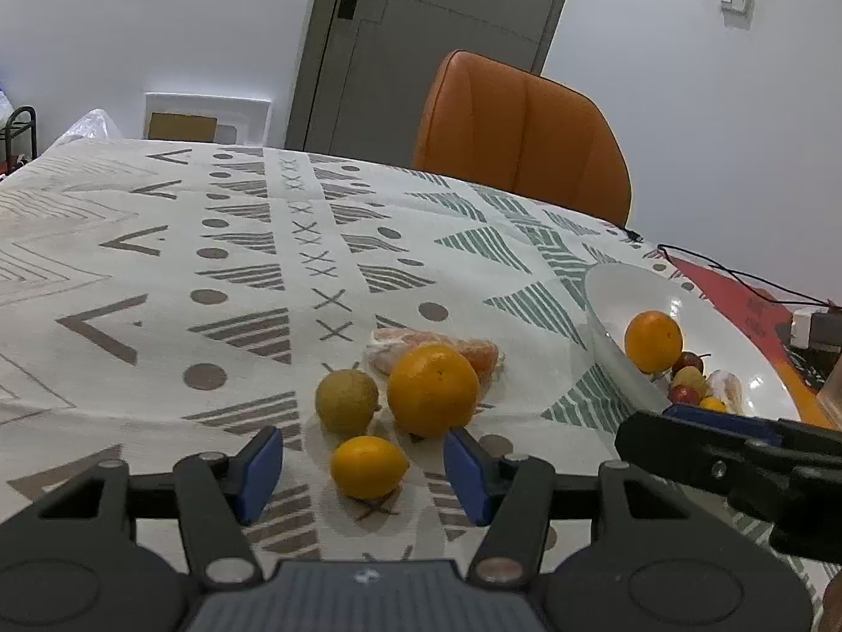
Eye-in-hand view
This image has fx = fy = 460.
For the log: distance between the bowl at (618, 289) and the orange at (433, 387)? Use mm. About 212 millimetres.
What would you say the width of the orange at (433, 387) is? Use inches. I'd estimate 1.5 inches.
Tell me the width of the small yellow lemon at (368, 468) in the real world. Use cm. Roughly 2.6 centimetres.
